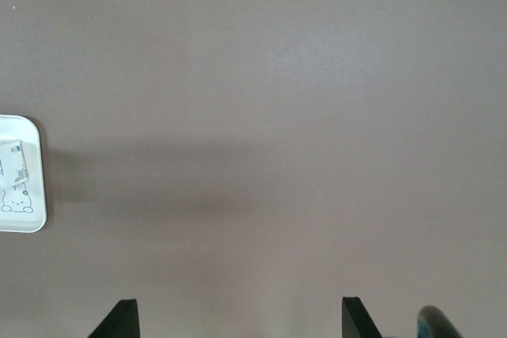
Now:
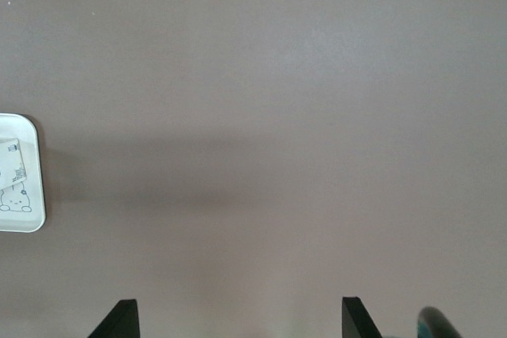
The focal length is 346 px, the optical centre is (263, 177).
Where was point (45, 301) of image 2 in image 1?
[45, 302]
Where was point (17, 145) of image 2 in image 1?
[19, 146]
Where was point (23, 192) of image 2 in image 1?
[25, 192]
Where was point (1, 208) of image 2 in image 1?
[3, 208]
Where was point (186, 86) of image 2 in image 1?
[186, 89]
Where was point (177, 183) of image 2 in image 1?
[177, 183]
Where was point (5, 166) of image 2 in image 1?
[8, 166]
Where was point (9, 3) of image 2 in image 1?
[13, 7]
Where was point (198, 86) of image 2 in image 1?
[197, 89]
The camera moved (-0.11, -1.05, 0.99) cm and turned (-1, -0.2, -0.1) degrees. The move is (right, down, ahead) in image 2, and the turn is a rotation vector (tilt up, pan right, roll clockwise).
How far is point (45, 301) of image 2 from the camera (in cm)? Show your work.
Same point in image 1: (45, 302)
Lens distortion: small
Corrected for the turn = (45, 302) rotated by (1, 0.2, 0.1) degrees = (48, 295)
Shift in y = 295 − 301 = -6 px, too small to triangulate
Estimated depth ≈ 69.0 cm
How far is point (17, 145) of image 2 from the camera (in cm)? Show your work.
Same point in image 1: (19, 146)
Lens distortion: small
Corrected for the turn = (19, 146) rotated by (1, 0.2, 0.1) degrees = (20, 140)
Shift in y = 140 − 145 = -5 px, too small to triangulate
Estimated depth ≈ 59.5 cm
